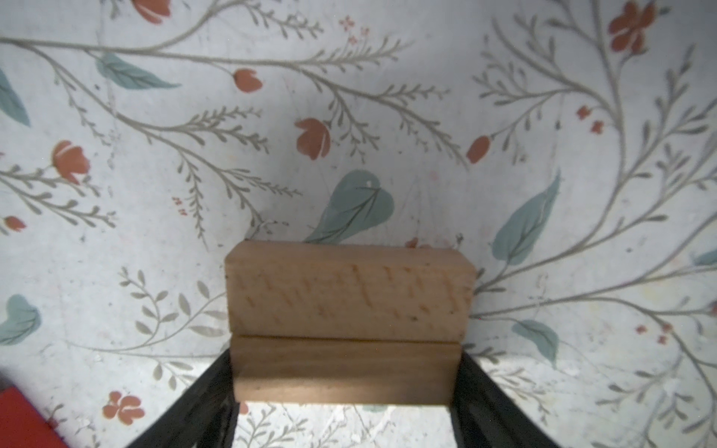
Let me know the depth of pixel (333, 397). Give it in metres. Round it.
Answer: 0.09 metres.
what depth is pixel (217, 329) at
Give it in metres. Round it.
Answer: 0.10 metres.
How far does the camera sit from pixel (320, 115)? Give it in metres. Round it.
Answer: 0.08 metres.
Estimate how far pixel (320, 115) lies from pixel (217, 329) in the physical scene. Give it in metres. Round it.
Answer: 0.08 metres.
